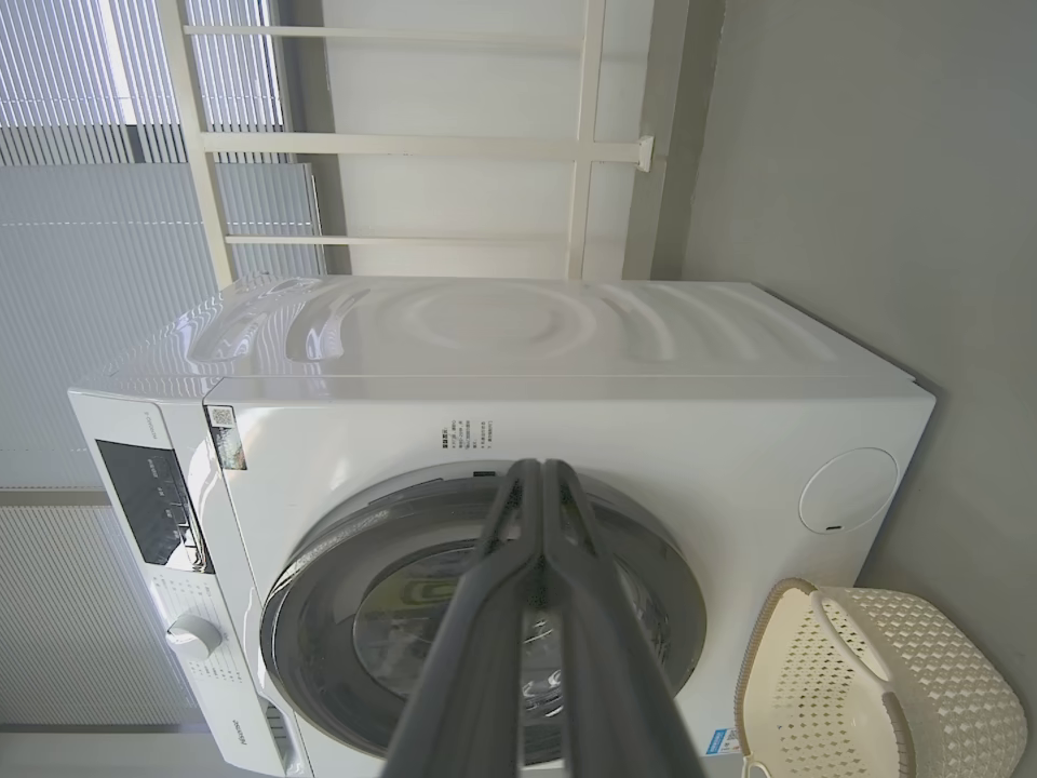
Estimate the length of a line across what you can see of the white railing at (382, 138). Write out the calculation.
Actual span ~ 80.5 cm
Opposite edges: (185, 143), (593, 133)
Span in the image = sqrt((593 - 185)**2 + (143 - 133)**2) = 408 px
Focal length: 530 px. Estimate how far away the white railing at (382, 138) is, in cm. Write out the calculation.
Depth = focal length * actual span / span in the image = 530 * 80.5 / 408 = 104.6 cm
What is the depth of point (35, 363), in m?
1.268
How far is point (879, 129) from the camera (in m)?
0.591
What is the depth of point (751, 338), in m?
0.582
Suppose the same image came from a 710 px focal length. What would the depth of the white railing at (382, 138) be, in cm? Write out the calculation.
Depth = focal length * actual span / span in the image = 710 * 80.5 / 408 = 140.1 cm
